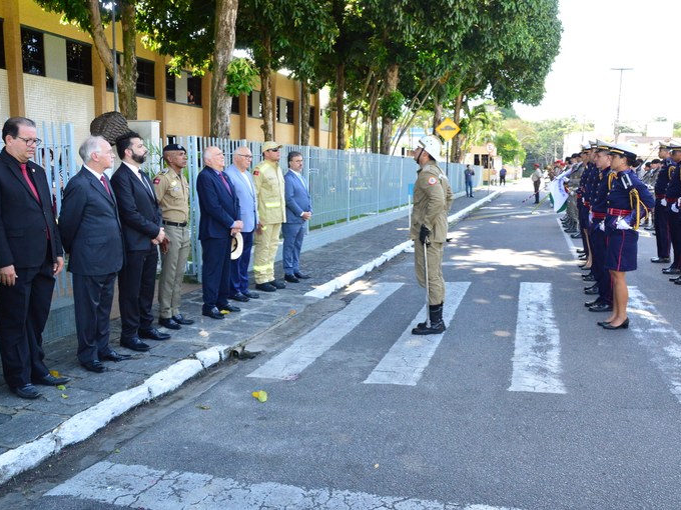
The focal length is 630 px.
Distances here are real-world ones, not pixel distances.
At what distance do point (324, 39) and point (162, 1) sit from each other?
13.8ft

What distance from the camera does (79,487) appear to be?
3.74 meters

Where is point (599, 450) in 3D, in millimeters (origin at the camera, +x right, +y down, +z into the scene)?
(1667, 1261, 4043)

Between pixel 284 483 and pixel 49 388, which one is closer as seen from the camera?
pixel 284 483

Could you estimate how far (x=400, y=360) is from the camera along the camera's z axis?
238 inches

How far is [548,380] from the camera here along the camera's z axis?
17.6 ft

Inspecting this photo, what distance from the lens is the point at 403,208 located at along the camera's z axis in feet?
76.0

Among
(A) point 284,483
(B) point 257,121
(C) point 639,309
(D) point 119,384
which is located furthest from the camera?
(B) point 257,121

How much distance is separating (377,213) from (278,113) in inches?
630

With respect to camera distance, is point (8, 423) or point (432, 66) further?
point (432, 66)

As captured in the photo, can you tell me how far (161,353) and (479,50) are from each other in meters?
18.6

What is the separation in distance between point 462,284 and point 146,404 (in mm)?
5958

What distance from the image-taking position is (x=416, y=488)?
3.61 m

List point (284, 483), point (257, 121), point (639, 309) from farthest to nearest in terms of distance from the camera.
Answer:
point (257, 121)
point (639, 309)
point (284, 483)

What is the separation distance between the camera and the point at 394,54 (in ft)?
68.1

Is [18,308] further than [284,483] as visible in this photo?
Yes

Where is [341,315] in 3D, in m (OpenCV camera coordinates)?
(0.01, 0.77, 8.06)

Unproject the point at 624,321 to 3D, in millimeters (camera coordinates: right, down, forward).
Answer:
(3181, 746, 7032)

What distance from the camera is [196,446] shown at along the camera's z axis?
425cm

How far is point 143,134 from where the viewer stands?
9.11 metres

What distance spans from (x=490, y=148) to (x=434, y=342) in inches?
1488

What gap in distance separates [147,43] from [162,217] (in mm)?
14969

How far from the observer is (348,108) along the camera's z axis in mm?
31779
